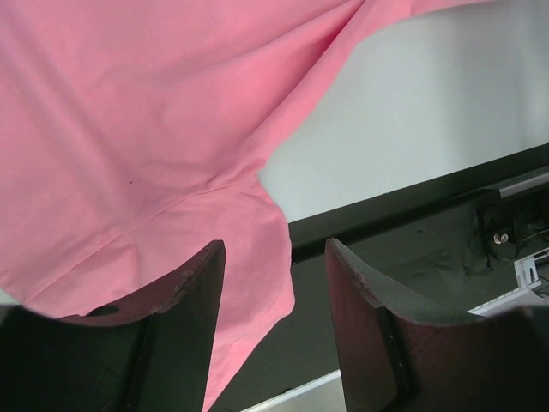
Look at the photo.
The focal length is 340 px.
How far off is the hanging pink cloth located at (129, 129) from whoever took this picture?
25.4 cm.
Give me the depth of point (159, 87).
25.8 cm.
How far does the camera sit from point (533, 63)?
35.6 cm.
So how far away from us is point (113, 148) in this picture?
25.3 cm.
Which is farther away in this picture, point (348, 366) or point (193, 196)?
Point (193, 196).
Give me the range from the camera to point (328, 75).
29.4 cm.
